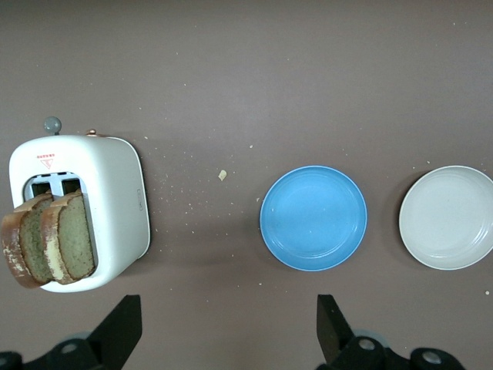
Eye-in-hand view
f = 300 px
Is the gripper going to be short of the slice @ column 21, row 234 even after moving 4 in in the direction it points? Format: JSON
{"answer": true}
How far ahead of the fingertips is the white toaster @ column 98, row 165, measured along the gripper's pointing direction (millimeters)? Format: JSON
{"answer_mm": 249}
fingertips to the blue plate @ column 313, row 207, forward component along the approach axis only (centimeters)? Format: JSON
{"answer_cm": 39.9}
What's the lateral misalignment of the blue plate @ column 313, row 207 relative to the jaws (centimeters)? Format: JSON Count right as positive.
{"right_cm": 13.2}
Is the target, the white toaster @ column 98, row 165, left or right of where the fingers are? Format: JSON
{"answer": "left"}
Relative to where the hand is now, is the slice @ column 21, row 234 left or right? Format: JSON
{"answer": "left"}
